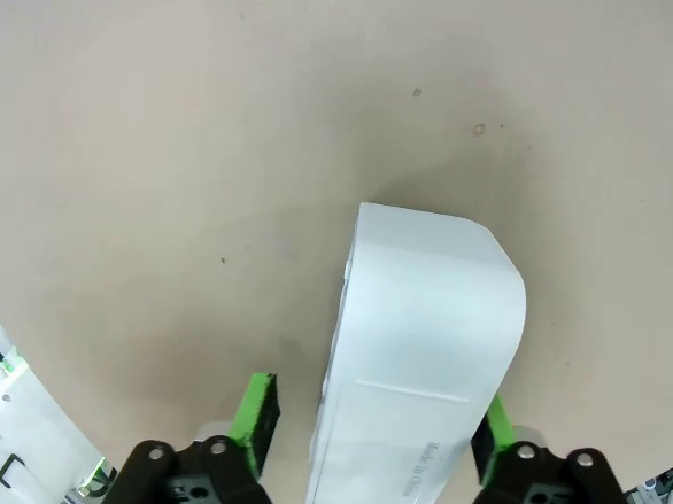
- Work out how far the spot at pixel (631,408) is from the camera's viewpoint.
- Approx. 19.2 centimetres.
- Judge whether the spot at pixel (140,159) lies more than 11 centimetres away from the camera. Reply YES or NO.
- YES.
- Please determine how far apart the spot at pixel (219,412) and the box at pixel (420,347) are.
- Approx. 14.9 centimetres.
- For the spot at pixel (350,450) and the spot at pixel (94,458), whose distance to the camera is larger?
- The spot at pixel (94,458).
